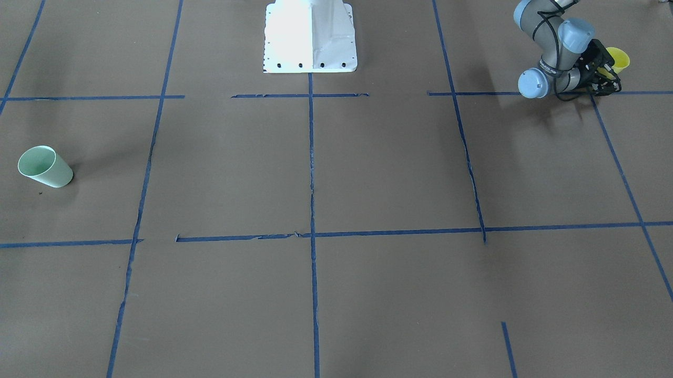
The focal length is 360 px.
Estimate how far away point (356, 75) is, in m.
1.03
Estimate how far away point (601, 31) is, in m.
1.15
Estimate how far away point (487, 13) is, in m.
1.16
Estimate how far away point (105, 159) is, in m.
0.89
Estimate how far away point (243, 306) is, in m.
0.76
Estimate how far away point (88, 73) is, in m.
0.99
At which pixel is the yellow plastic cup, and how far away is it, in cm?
(622, 61), 95.3 cm
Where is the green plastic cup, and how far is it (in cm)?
(42, 163), 83.4 cm
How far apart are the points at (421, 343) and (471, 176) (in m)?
0.42
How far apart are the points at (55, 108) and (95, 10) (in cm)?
35.5
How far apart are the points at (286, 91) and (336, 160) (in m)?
0.25
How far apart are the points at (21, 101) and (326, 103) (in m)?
0.79
